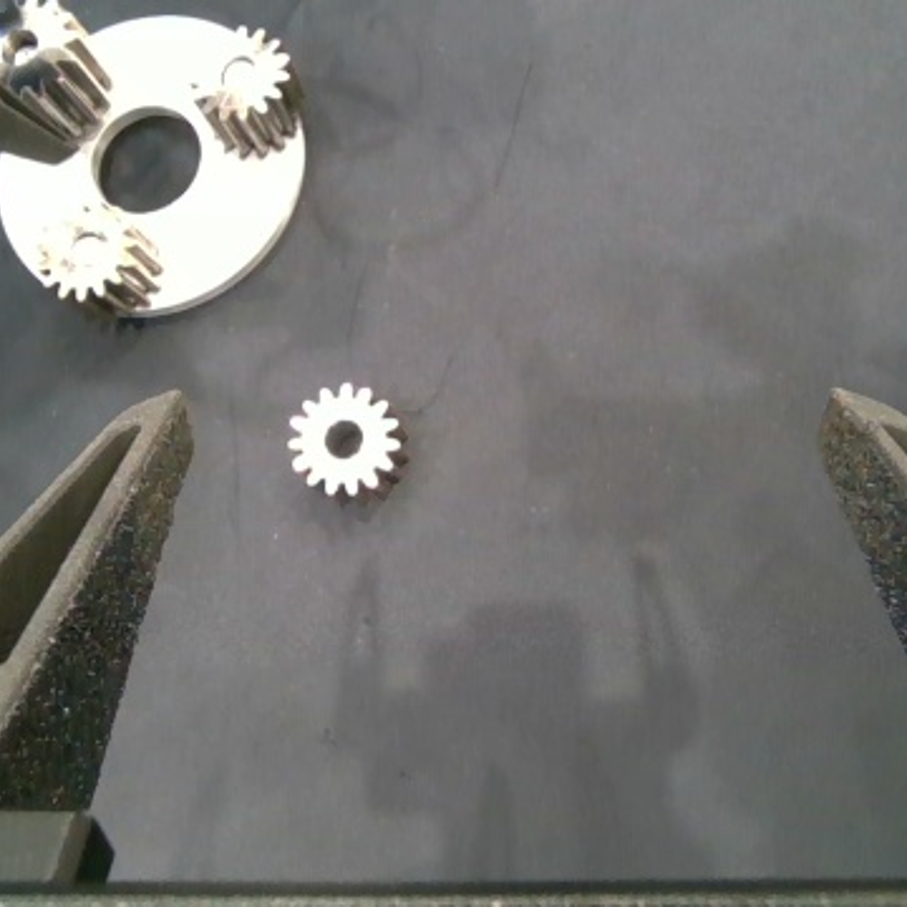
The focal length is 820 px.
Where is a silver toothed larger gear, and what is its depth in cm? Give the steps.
Pixel: (348, 439)
Opposite edges: (342, 498), (352, 387)
Size in pixels = √((352 - 342)² + (498 - 387)²) = 111 px
Real size ≈ 4.1 cm
Depth = focal length × real size / size in pixels = 820 × 4.1 / 111 = 30.3 cm
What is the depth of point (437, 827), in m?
0.30
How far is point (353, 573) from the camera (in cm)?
31.9
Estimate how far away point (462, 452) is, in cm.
32.2
